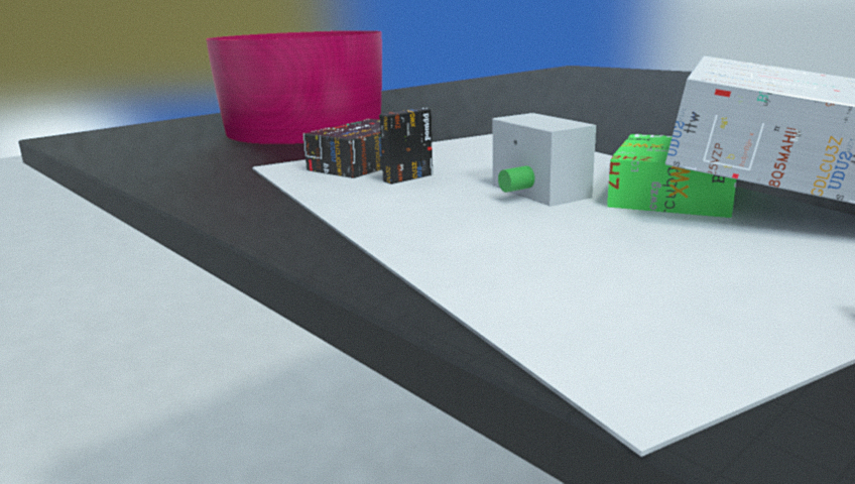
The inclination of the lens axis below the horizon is 19°.
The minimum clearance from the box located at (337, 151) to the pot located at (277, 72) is 3.4 in.
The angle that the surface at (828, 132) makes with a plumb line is 0°.
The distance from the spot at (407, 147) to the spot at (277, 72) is 8.5 in.
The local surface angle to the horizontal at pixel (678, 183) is 90°.
